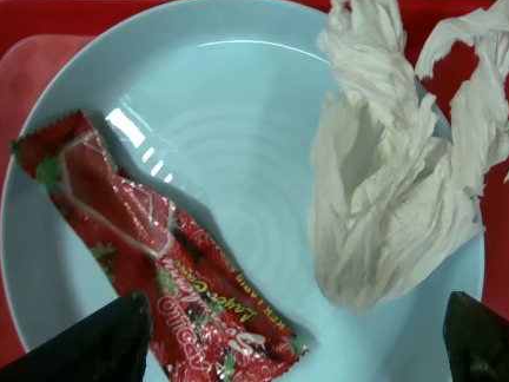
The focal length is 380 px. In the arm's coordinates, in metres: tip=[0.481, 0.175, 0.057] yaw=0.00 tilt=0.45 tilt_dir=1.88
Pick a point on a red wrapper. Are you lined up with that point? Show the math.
Red wrapper: pixel (223, 340)
Spot straight below the gripper: (312, 268)
Gap right in the image ~ -0.036 m
Gap up in the image ~ -0.033 m
Image right, in the arm's axes = (cos(yaw), sin(yaw)) = (cos(0.00), sin(0.00)) = (1.000, 0.000)
Image up, in the arm's axes = (-sin(yaw), cos(yaw)) = (0.000, 1.000)
Move = gap right * image right + gap up * image up = -0.036 * (1.000, 0.000) + (-0.033) * (0.000, 1.000) = (-0.036, -0.033) m
New position = tip + move = (0.481, 0.175) + (-0.036, -0.033) = (0.445, 0.142) m
Distance to move = sqrt((-0.036)**2 + (-0.033)**2) = 0.049 m
Lined up (within 0.02 m)? 0.049 >= 0.02, so no
